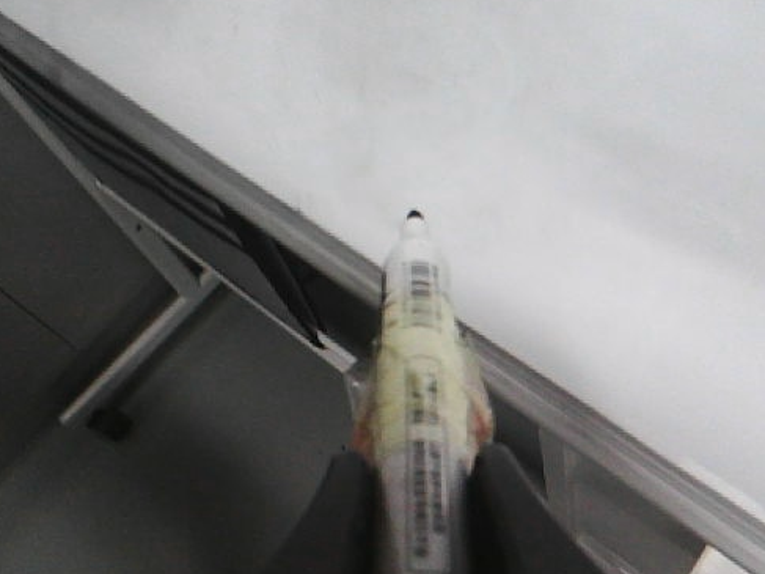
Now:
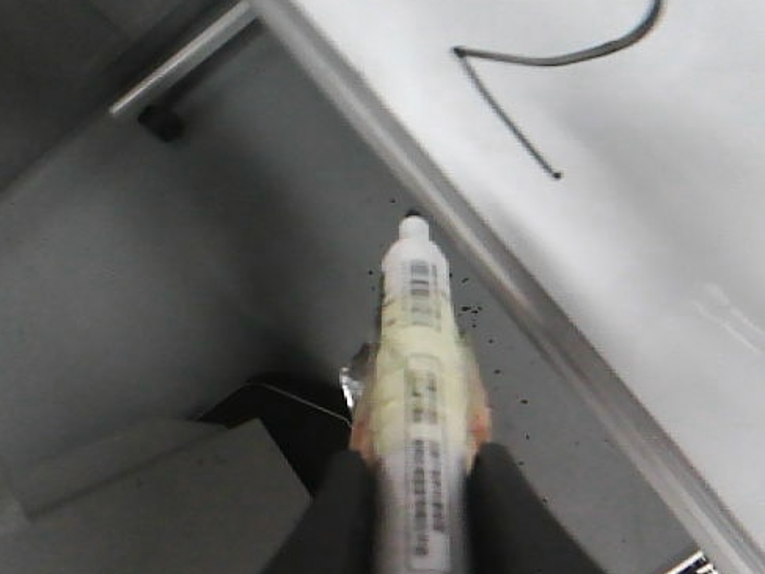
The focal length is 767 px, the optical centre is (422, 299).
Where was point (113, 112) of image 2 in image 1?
[64, 421]
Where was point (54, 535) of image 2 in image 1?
out of view
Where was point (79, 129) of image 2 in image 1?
[28, 446]
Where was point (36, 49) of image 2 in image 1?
out of view
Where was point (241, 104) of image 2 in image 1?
[187, 389]
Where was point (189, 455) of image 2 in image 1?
out of view
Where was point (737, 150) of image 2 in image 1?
[559, 141]
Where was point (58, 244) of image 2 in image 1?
[9, 566]
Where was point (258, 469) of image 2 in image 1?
out of view
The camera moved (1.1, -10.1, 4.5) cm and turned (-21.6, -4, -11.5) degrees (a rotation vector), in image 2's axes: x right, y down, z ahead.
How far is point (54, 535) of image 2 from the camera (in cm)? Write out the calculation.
Same point in image 1: out of view, so can't triangulate
Estimated depth ~ 61.9 cm
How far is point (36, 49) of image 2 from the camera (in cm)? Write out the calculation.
Same point in image 1: out of view, so can't triangulate
Estimated depth ~ 110.6 cm
